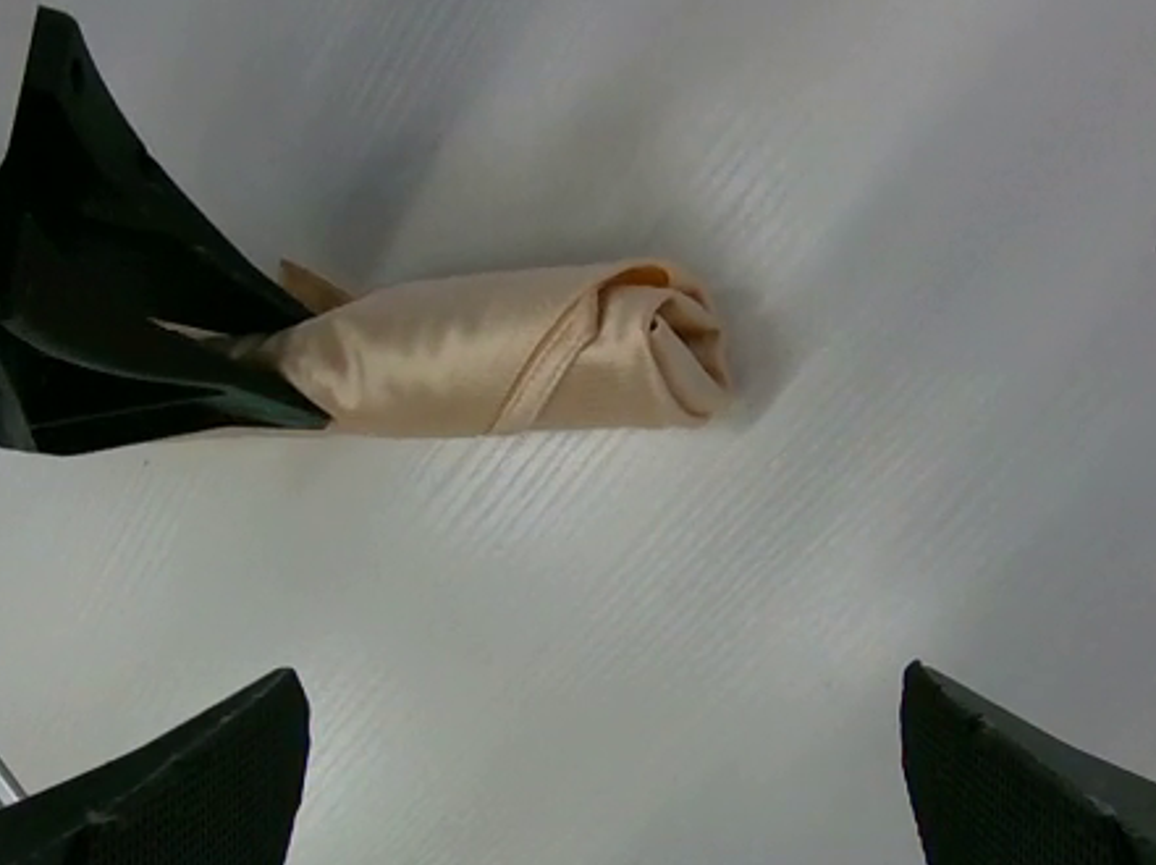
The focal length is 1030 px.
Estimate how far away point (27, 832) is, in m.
0.09
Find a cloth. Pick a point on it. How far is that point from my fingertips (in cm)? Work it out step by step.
Where the fingertips would meet: pixel (600, 686), depth ≈ 14.9 cm
Cloth: pixel (593, 344), depth ≈ 25.2 cm
Forward = object depth - fingertip depth = 25.2 - 14.9 = 10.3 cm
Right of the fingertips ≈ -0.3 cm
Down from the fingertips ≈ -6.9 cm
Straight-line distance = sqrt(forward^2 + right^2 + down^2) = sqrt(10.3^2 + (-0.3)^2 + (-6.9)^2) = 12.4 cm
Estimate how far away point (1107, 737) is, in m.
0.24
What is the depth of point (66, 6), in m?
0.34
